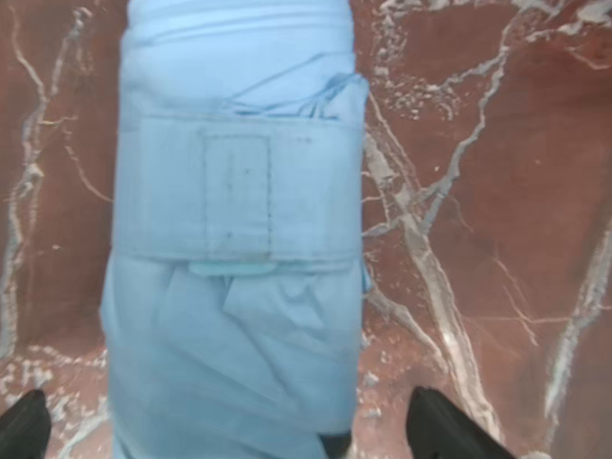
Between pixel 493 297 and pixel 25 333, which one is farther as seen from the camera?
pixel 493 297

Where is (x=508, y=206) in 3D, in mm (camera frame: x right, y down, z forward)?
(64, -8, 140)

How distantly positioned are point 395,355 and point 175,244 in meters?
0.087

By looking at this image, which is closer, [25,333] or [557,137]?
[25,333]

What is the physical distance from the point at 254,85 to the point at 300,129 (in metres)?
0.013

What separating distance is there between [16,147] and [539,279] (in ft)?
0.572

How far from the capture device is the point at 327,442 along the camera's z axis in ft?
0.318

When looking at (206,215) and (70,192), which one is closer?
(206,215)

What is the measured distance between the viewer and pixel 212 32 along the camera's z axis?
2.97 inches

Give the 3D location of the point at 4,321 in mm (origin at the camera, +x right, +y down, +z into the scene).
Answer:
(-94, 27, 105)

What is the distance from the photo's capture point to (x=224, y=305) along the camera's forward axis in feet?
0.274

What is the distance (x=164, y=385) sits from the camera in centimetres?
8.5

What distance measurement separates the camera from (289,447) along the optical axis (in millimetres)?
93

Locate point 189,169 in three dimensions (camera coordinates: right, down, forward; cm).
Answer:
(-2.5, -1.2, 7.6)

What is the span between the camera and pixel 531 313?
145 millimetres

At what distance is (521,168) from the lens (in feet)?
0.459

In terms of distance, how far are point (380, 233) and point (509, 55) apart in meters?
0.070

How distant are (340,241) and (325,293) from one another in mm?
12

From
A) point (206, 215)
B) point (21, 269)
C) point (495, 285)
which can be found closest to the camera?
point (206, 215)

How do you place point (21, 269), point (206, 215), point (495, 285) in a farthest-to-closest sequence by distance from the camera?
1. point (495, 285)
2. point (21, 269)
3. point (206, 215)

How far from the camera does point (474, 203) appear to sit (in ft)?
0.450

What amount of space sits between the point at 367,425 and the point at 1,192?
13.6 centimetres

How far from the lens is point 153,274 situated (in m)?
0.079
